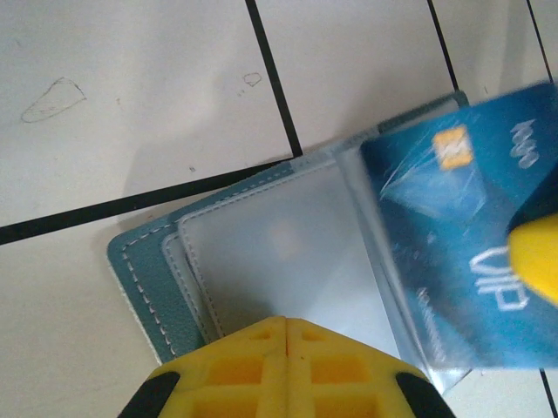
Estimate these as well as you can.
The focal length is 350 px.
**Question:** What is the depth value of the blue credit card at x=453, y=252?
**Answer:** 10.5cm

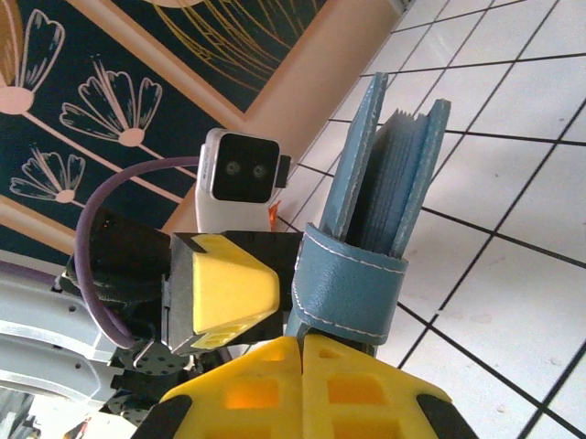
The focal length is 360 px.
**Question:** What is the depth value of the point at x=357, y=148?
**Answer:** 8.9cm

